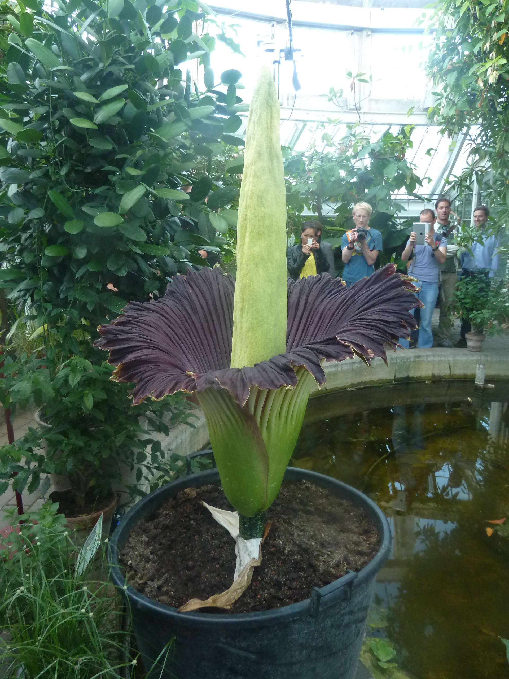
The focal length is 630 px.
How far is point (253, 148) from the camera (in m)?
2.020
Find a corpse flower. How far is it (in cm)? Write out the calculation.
Position in the image: (254, 341)
Edges: (210, 601), (271, 76)
Size in the image = √((271 - 210)² + (601 - 76)²) = 529 px
Real size ≈ 174.8 cm
Distance from the camera = focal length · real size / size in the image = 630 · 174.8 / 529 = 208.2 cm
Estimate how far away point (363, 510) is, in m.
2.512
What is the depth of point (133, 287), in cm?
283.3
